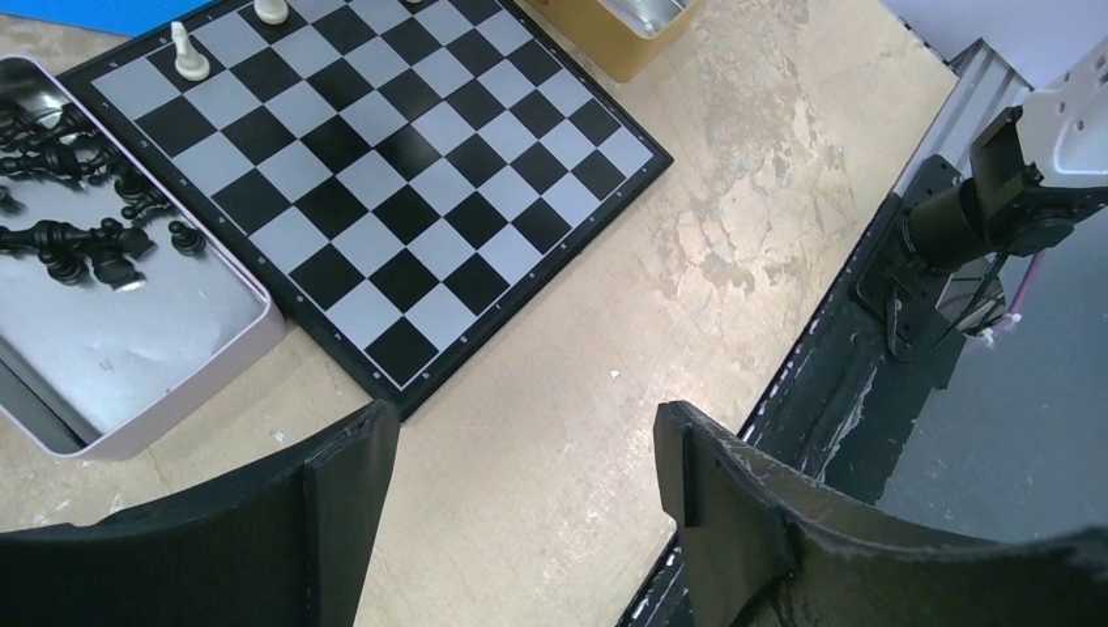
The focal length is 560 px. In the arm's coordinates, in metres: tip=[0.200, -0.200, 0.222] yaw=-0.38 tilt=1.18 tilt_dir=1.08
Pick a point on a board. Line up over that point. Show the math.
Board: pixel (397, 150)
Spot straight below the gripper: (453, 471)
Offset right in the image ≈ -0.053 m
Offset up in the image ≈ 0.201 m
Image right, in the arm's axes = (cos(yaw), sin(yaw)) = (cos(-0.38), sin(-0.38)) = (0.929, -0.371)
Image up, in the arm's axes = (-sin(yaw), cos(yaw)) = (0.371, 0.929)
Move = offset right × image right + offset up × image up = -0.053 × (0.929, -0.371) + 0.201 × (0.371, 0.929) = (0.025, 0.206) m
New position = tip + move = (0.200, -0.200) + (0.025, 0.206) = (0.225, 0.006) m
Length of the move = √(0.025² + 0.206²) = 0.208 m
Lined up before the move (within 0.02 m)? 0.208 ≥ 0.02, so no
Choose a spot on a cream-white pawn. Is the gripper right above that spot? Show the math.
Cream-white pawn: pixel (194, 68)
Spot straight below the gripper: (453, 471)
Offset right in the image ≈ -0.177 m
Offset up in the image ≈ 0.228 m
Image right, in the arm's axes = (cos(yaw), sin(yaw)) = (cos(-0.38), sin(-0.38)) = (0.929, -0.371)
Image up, in the arm's axes = (-sin(yaw), cos(yaw)) = (0.371, 0.929)
Move = offset right × image right + offset up × image up = -0.177 × (0.929, -0.371) + 0.228 × (0.371, 0.929) = (-0.080, 0.277) m
New position = tip + move = (0.200, -0.200) + (-0.080, 0.277) = (0.120, 0.077) m
Length of the move = √((-0.080)² + 0.277²) = 0.288 m
Lined up (within 0.02 m)? 0.288 ≥ 0.02, so no
